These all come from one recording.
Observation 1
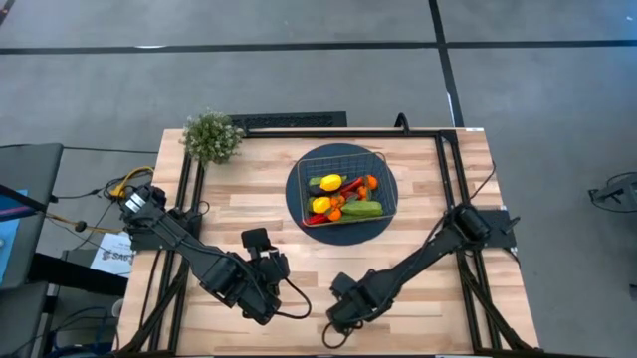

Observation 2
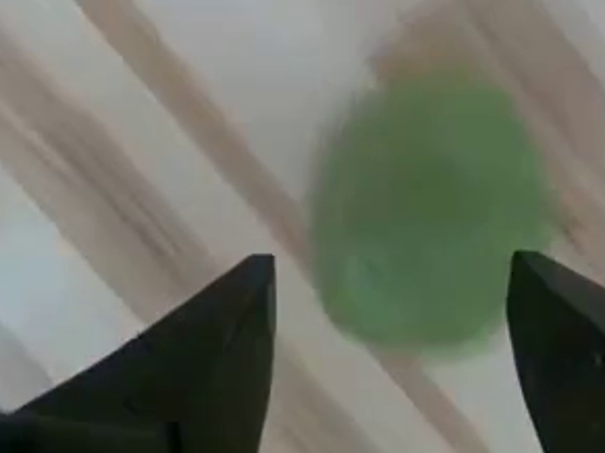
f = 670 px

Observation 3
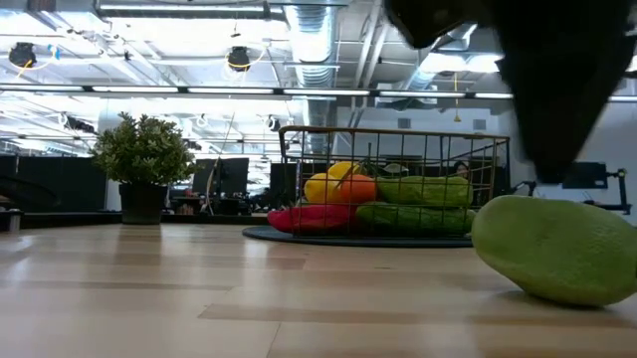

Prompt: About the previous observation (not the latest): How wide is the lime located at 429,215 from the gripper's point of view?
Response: around 59 mm

